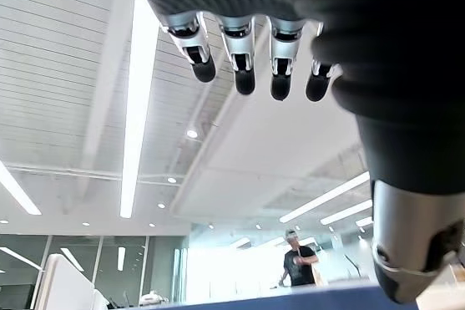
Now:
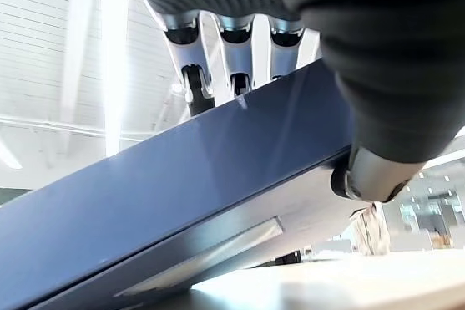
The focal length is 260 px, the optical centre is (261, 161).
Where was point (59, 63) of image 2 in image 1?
[85, 115]
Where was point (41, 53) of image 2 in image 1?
[69, 108]
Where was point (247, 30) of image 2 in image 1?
on the gripper
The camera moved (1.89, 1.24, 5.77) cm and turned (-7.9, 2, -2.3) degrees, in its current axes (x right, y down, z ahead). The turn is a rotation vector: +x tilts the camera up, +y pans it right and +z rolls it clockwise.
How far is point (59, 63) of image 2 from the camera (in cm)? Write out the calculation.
Same point in image 1: (85, 115)
Lens distortion: small
Corrected for the turn = (85, 115) rotated by (7.9, -2, 2.3) degrees = (67, 67)
Disparity in x = 67 − 59 = 8 px, too small to triangulate
Depth ≈ 194.8 cm
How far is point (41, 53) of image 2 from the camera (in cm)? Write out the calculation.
Same point in image 1: (69, 108)
Lens distortion: small
Corrected for the turn = (69, 108) rotated by (7.9, -2, 2.3) degrees = (49, 59)
Disparity in x = 49 − 41 = 8 px, too small to triangulate
Depth ≈ 185.2 cm
